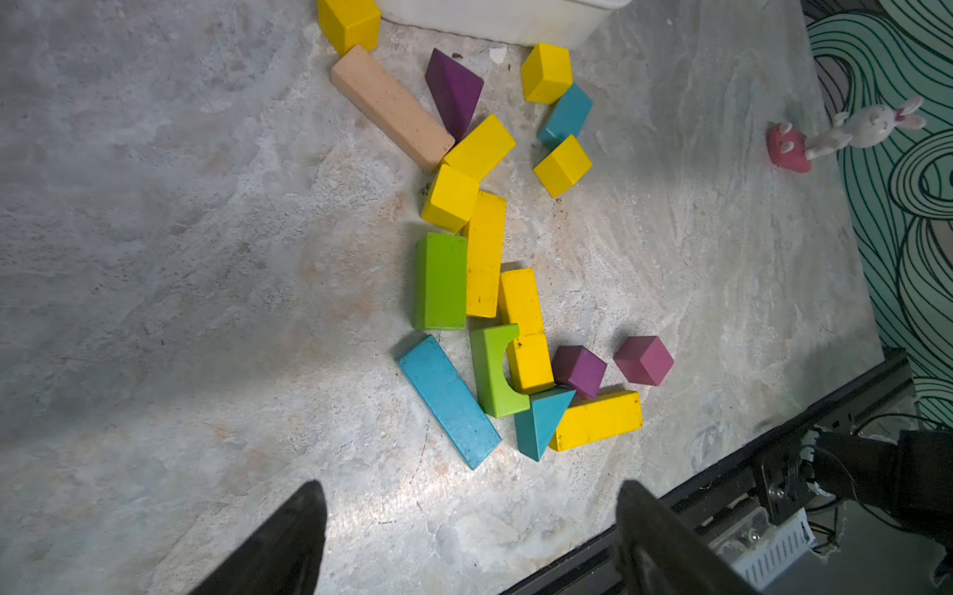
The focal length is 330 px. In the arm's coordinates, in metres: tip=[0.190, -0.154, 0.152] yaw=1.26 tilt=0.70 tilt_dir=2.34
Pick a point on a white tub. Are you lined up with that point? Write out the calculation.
White tub: pixel (514, 21)
Where the gripper would land if lowered vertically: (393, 410)
Error right in the picture ≈ 0.082 m
Error up in the picture ≈ 0.277 m
Picture right, in the arm's axes = (cos(yaw), sin(yaw)) = (cos(1.26), sin(1.26)) = (0.306, 0.952)
Picture up, in the arm's axes = (-sin(yaw), cos(yaw)) = (-0.952, 0.306)
Move = error right * picture right + error up * picture up = 0.082 * (0.306, 0.952) + 0.277 * (-0.952, 0.306) = (-0.239, 0.163) m
New position = tip + move = (0.190, -0.154) + (-0.239, 0.163) = (-0.049, 0.009) m
Distance to move = sqrt((-0.239)^2 + 0.163^2) = 0.289 m
Lined up (within 0.02 m)? 0.289 >= 0.02, so no
